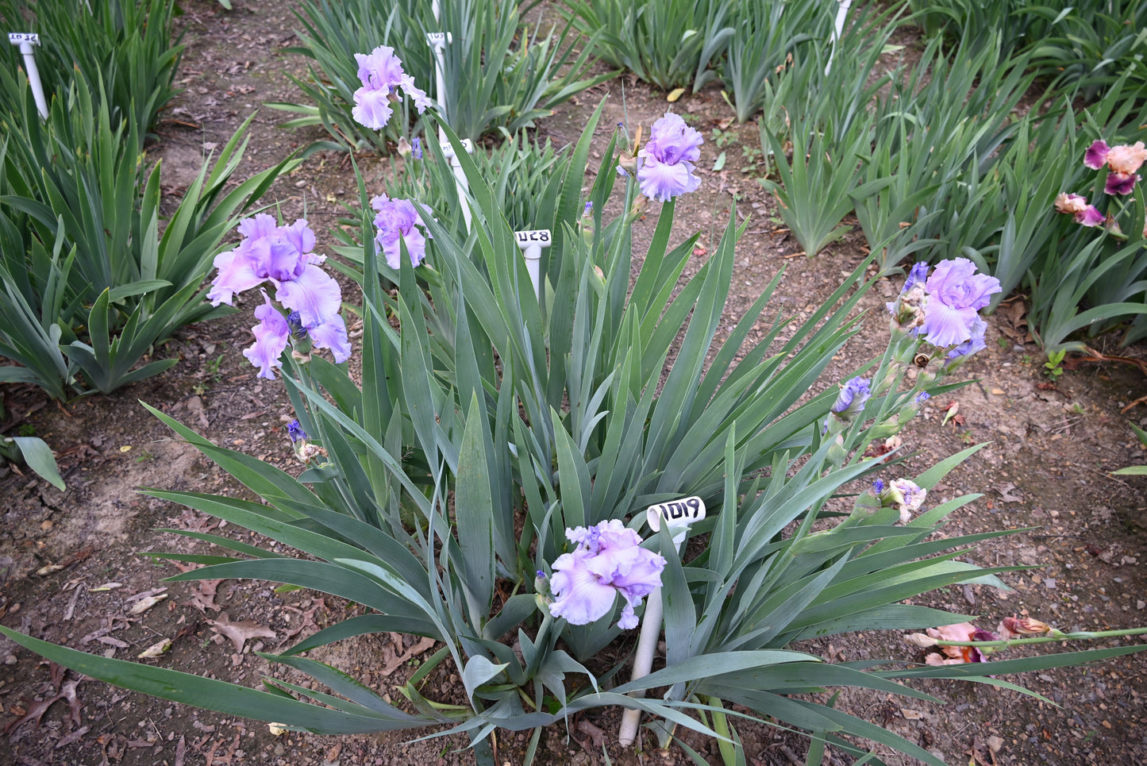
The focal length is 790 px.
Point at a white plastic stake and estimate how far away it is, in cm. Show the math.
Location: (654, 606)
Edge pixels: (624, 743), (683, 498)
Apparent size = sqrt((683 - 624)^2 + (743 - 498)^2) = 252 px
Actual size ≈ 26.9 cm
Distance = focal length * actual size / apparent size = 790 * 26.9 / 252 = 84.3 cm
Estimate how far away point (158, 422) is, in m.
1.430
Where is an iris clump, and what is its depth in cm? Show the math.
Location: (289, 286)
Edge pixels: (244, 219), (337, 361)
Apparent size = sqrt((337 - 244)^2 + (361 - 219)^2) = 170 px
Actual size ≈ 15.9 cm
Distance = focal length * actual size / apparent size = 790 * 15.9 / 170 = 73.9 cm
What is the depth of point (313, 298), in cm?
73.3
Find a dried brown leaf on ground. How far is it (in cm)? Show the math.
Location: (240, 631)
Edge pixels: (208, 623), (276, 637)
Apparent size = sqrt((276 - 208)^2 + (637 - 623)^2) = 69 px
Actual size ≈ 10.0 cm
Distance = focal length * actual size / apparent size = 790 * 10.0 / 69 = 114.5 cm
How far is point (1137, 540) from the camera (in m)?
1.366
